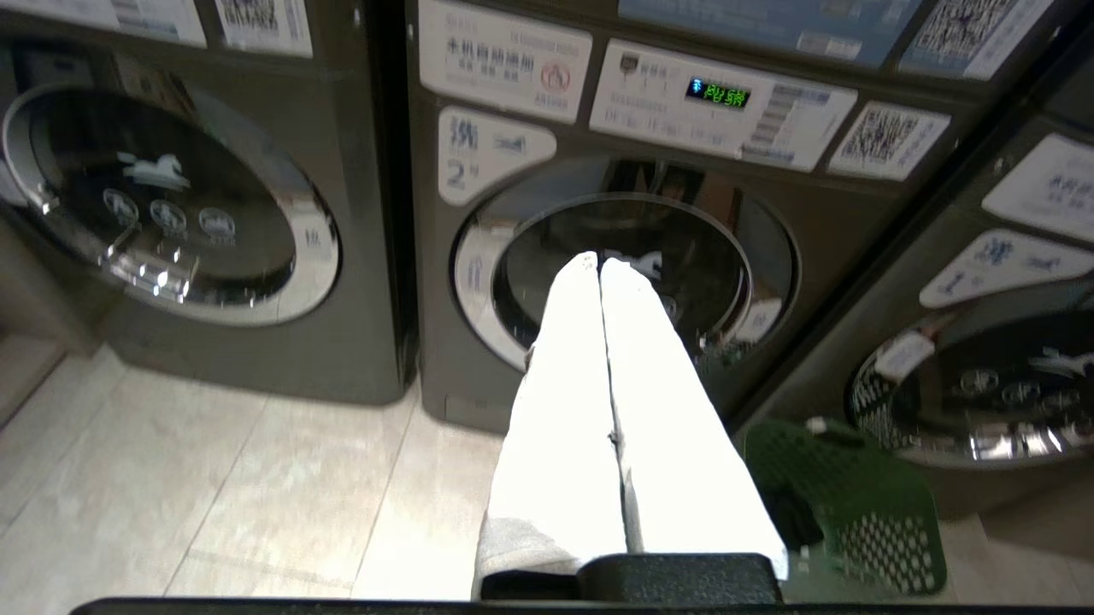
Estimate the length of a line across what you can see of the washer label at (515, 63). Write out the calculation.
Real size ≈ 18.7 cm
Edge pixels: (420, 41), (584, 79)
Size in the image = √((584 - 420)² + (79 - 41)²) = 168 px
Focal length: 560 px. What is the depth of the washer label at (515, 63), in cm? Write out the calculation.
Depth = focal length × real size / size in the image = 560 × 18.7 / 168 = 62.3 cm
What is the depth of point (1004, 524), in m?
1.348
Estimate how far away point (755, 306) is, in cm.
90.1
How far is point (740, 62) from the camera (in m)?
0.585
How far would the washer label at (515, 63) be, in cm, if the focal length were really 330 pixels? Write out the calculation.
Depth = focal length × real size / size in the image = 330 × 18.7 / 168 = 36.7 cm
